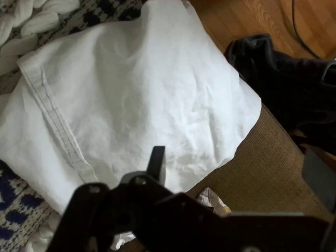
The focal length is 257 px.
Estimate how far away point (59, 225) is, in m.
0.087
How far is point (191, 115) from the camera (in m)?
0.281
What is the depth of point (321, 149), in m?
0.923
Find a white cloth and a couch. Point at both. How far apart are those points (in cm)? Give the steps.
White cloth: pixel (127, 87), depth ~ 22.5 cm
Couch: pixel (261, 168), depth ~ 48.1 cm
Offset in the image plane ~ 22.1 cm
Depth offset = 48.1 - 22.5 = 25.6 cm
Distance = sqrt(offset in the image plane**2 + depth offset**2) = sqrt(22.1**2 + 25.6**2) = 33.8 cm
